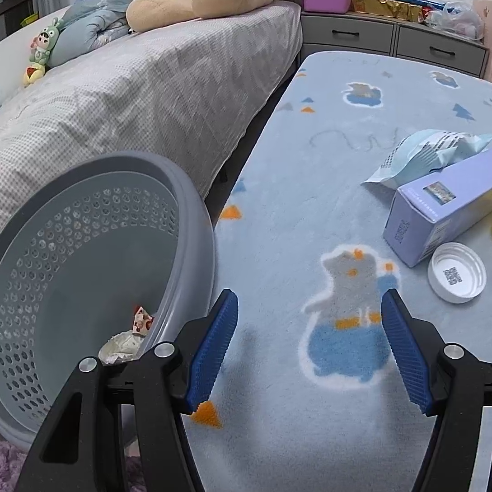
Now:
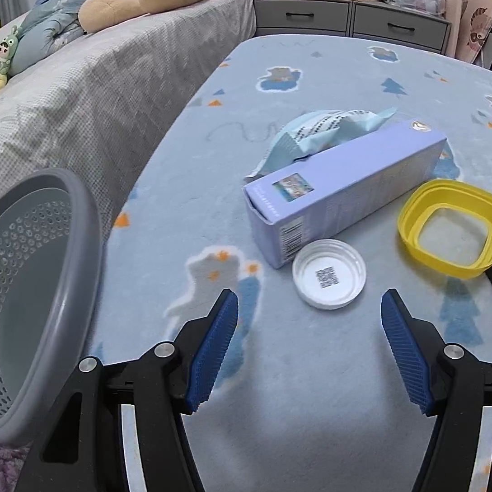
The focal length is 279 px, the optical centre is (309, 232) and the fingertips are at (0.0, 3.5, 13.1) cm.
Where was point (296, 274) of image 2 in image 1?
[434, 272]
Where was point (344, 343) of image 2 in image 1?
[472, 332]
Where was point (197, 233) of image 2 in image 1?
[325, 231]
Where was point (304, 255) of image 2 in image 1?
[436, 255]
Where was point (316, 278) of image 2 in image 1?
[445, 277]
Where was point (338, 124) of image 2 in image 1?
[457, 143]
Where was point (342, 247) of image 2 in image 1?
[463, 250]
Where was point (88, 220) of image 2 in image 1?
[198, 208]
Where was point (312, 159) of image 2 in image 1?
[445, 171]
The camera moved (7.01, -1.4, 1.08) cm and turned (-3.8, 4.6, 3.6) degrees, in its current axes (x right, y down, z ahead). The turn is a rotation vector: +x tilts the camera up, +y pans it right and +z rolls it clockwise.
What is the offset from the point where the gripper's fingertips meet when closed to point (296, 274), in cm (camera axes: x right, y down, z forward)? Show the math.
Same point in image 1: (434, 272)
Lens distortion: too large to triangulate
Depth by eye: about 15.2 cm
Right of the camera = (x - centre x) * depth / focal length = (296 - 309) * 15.2 / 279 = -0.7 cm
Down from the camera = (y - centre y) * depth / focal length = (274 - 232) * 15.2 / 279 = 2.3 cm
Offset = (right, down, depth) - fingertips = (-0.7, 2.3, 15.2) - (0.0, 3.5, 13.1) = (-0.7, -1.2, 2.1) cm
Between the fingers? no
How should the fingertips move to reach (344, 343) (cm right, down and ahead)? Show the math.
Same point in image 1: (472, 332)
Lens distortion: too large to triangulate
Depth by eye: about 13.8 cm
Right of the camera: about 1.9 cm
Down from the camera: about 5.9 cm
Offset = (right, down, depth) - fingertips = (1.9, 5.9, 13.8) - (0.0, 3.5, 13.1) = (1.9, 2.4, 0.7) cm
Between the fingers? no
